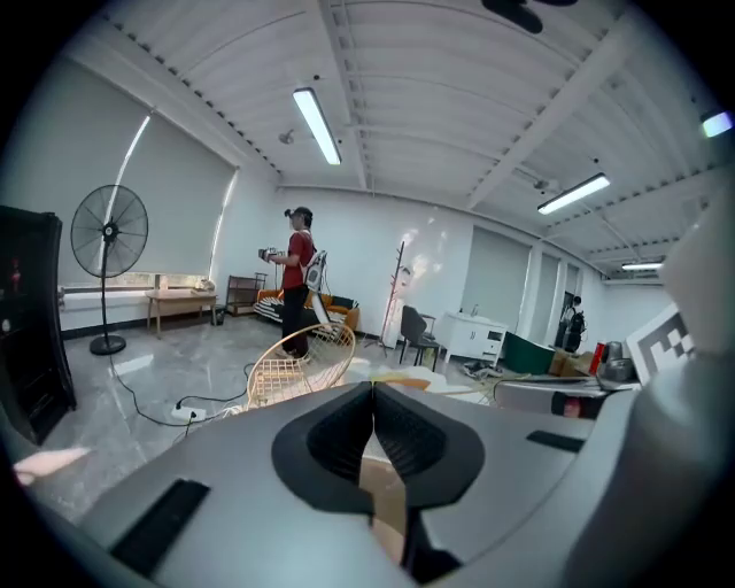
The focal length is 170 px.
Can you tell how far the spot at (401, 298) is from the camera? Round it. Reply in plain English. It's about 2.9 m away.
I'd like the distance from the camera to the spot at (287, 244). Round it. Reply in plain English. 3.2 m.
What's the spatial distance between the spot at (246, 217) and the spot at (446, 363)? Round it. Reply in plain English. My estimate is 4.2 m.
What is the distance between the spot at (478, 342) and the spot at (489, 370), measured point to point? Round it. Reply in plain English. 0.5 m
what depth is the spot at (478, 342) at
Round it. Reply in plain English. 2.4 m or so.
